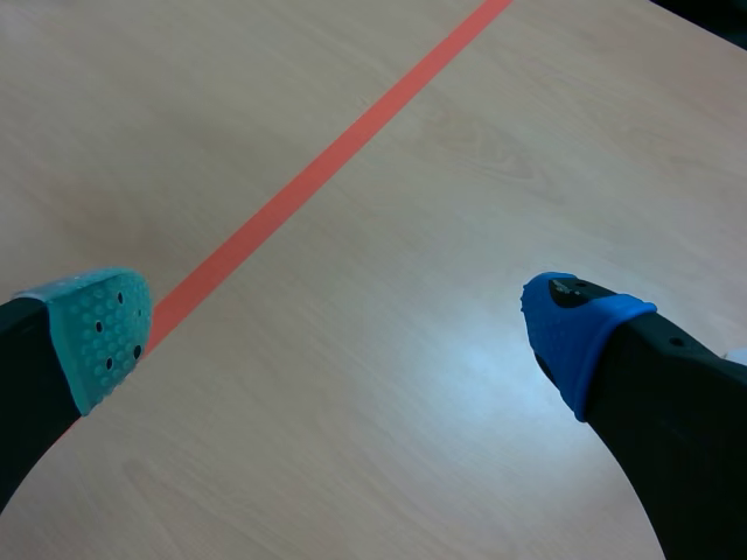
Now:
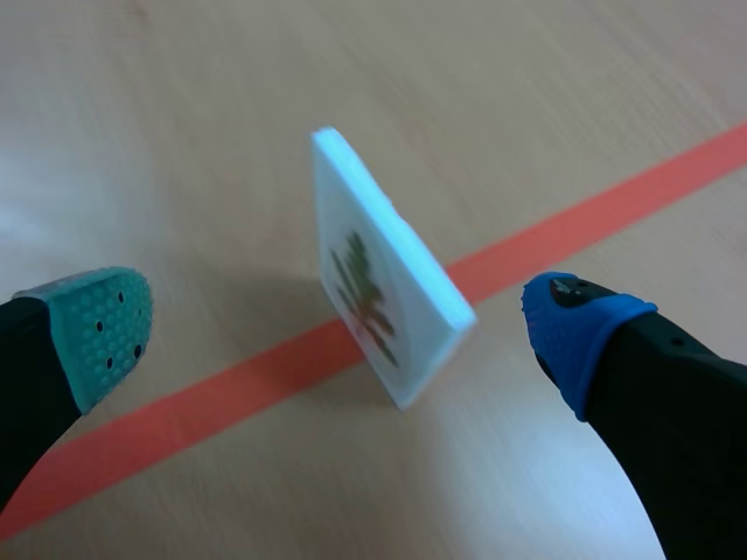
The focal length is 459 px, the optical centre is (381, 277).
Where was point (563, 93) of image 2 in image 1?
[296, 88]
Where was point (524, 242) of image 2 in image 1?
[296, 185]
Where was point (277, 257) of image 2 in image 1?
[152, 245]
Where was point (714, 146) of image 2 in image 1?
[393, 93]
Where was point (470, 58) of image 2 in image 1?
[231, 83]
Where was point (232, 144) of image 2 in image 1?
[93, 188]
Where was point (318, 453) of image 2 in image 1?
[216, 335]
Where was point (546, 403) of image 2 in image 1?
[332, 264]
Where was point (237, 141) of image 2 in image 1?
[96, 185]
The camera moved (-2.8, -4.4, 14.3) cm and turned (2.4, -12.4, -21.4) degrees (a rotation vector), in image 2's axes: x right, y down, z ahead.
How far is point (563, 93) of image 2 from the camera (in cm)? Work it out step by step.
In image 1: (296, 88)
Lens distortion: small
With the camera's turn undone = (296, 88) rotated by (-2.4, 12.4, 21.4) degrees = (464, 110)
Disparity in x = 464 - 563 = -99 px
Pixels from centre = 464 - 381 = 83 px
Depth = (focal length × move right - pixels from centre × move ahead) / disparity = (459 × (-2.8) - 83 × 14.3) / (-99) = (-1285.2 - 1186.9) / (-99) = -2472.1 / (-99) = 25.0 cm
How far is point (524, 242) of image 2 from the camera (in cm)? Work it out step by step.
In image 1: (296, 185)
Lens distortion: small
With the camera's turn undone = (296, 185) rotated by (-2.4, 12.4, 21.4) degrees = (429, 199)
Disparity in x = 429 - 524 = -95 px
Pixels from centre = 429 - 381 = 48 px
Depth = (focal length × move right - pixels from centre × move ahead) / disparity = (459 × (-2.8) - 48 × 14.3) / (-95) = (-1285.2 - 686.4) / (-95) = -1971.6 / (-95) = 20.8 cm
